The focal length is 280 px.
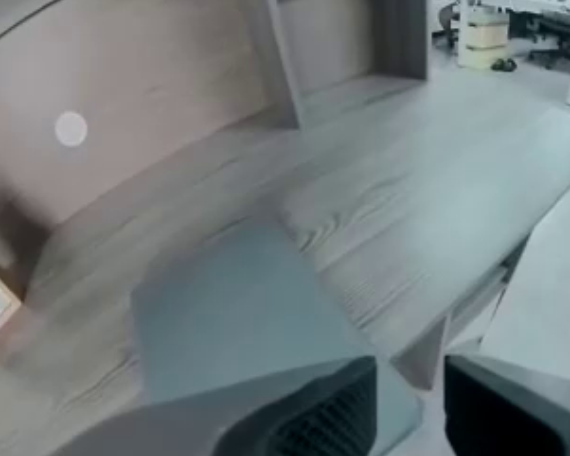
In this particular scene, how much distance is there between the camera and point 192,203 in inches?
14.36

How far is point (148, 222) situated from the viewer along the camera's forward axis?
37.2 cm

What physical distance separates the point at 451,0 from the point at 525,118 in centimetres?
361.6

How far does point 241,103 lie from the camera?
1.612 feet

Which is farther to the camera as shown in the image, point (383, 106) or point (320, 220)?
point (383, 106)

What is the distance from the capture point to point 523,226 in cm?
18.3

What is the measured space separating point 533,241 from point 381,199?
1038 millimetres

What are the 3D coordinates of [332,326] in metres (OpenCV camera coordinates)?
(0.029, 0.066, 0.188)

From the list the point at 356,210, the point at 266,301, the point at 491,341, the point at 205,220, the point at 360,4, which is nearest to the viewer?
the point at 266,301

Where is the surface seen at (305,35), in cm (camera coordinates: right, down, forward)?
(1.3, -33.2, 45.3)

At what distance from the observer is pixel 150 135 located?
46.7cm

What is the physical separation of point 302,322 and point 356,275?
0.055m

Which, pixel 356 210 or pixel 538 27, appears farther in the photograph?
pixel 538 27

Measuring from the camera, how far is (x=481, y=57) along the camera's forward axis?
2066 mm

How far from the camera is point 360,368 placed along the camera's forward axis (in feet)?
0.329

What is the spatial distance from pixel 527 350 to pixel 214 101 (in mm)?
1028

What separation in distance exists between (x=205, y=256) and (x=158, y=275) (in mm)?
56

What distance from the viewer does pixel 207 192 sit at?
0.372m

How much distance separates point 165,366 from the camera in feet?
0.717

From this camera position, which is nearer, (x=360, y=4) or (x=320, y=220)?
(x=320, y=220)

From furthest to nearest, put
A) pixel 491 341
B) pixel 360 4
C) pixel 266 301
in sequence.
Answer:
pixel 491 341
pixel 360 4
pixel 266 301

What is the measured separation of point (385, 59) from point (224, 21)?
0.310 metres

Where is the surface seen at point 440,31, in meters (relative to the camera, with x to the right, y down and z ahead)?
(1.755, -2.597, 2.826)
